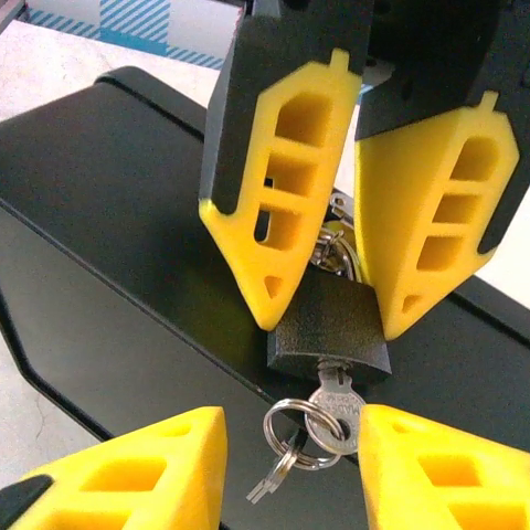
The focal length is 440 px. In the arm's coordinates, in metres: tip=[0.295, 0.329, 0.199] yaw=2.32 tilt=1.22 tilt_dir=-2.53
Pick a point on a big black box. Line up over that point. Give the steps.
Big black box: at (103, 243)
Spot straight below the gripper: (264, 461)
Gap right in the image ≈ -0.052 m
Gap up in the image ≈ 0.053 m
Image right, in the arm's axes = (cos(yaw), sin(yaw)) = (cos(2.32), sin(2.32)) = (-0.681, 0.732)
Image up, in the arm's axes = (-sin(yaw), cos(yaw)) = (-0.732, -0.681)
Move = gap right · image right + gap up · image up = -0.052 · (-0.681, 0.732) + 0.053 · (-0.732, -0.681) = (-0.003, -0.074) m
New position = tip + move = (0.295, 0.329) + (-0.003, -0.074) = (0.292, 0.255) m
Length of the move = √((-0.003)² + (-0.074)²) = 0.074 m
Lined up to begin with (within 0.02 m)? 0.074 ≥ 0.02, so no
